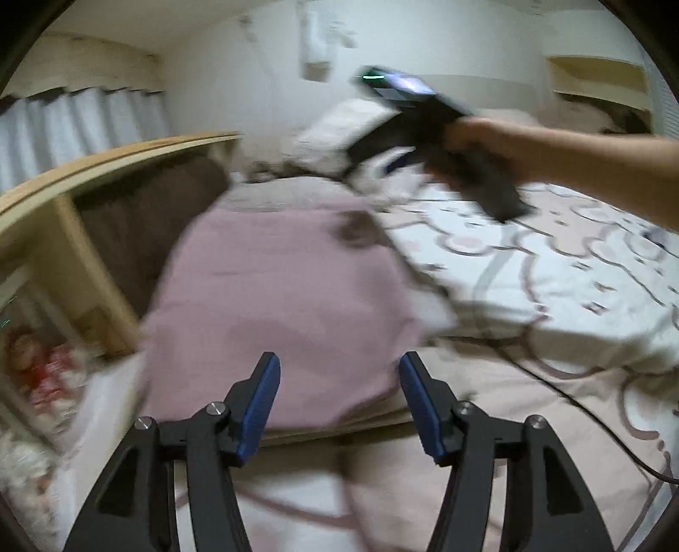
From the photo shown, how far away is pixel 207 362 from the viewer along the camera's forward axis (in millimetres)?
172

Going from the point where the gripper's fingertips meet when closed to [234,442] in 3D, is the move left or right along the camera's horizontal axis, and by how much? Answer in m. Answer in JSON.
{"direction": "left", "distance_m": 0.031}

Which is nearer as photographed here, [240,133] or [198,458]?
[198,458]

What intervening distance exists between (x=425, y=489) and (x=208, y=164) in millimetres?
869

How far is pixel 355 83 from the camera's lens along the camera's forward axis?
913mm

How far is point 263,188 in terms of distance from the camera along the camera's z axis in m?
0.594

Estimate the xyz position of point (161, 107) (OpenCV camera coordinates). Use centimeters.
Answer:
(-82.4, -85.8, 78.5)

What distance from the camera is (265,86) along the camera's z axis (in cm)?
87.5

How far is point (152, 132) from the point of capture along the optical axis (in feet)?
2.407

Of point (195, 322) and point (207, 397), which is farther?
point (195, 322)

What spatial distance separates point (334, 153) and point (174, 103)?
992 mm

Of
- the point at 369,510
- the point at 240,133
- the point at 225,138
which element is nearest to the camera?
the point at 369,510

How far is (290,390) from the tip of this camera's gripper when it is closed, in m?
0.055

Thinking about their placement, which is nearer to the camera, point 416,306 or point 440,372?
point 440,372

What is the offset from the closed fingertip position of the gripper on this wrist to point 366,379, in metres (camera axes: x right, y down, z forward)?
(0.019, 0.024, 0.033)

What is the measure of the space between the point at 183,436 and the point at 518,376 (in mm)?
251

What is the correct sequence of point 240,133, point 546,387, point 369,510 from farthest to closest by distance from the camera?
1. point 240,133
2. point 546,387
3. point 369,510

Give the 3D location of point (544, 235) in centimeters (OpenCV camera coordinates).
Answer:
(38.0, -9.9, 35.6)

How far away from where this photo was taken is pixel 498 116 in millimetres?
720

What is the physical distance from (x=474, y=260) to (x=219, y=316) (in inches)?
13.98

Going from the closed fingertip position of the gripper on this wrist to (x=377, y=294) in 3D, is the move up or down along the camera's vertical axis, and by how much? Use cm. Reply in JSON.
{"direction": "up", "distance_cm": 3.1}

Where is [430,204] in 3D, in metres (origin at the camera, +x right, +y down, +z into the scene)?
(0.224, -0.204, 0.569)

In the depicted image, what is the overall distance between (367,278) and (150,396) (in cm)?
20.6

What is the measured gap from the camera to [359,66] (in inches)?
33.94

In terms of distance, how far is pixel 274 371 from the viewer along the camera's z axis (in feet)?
0.360

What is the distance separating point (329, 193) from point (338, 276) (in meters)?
0.396

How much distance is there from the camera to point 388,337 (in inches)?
7.13
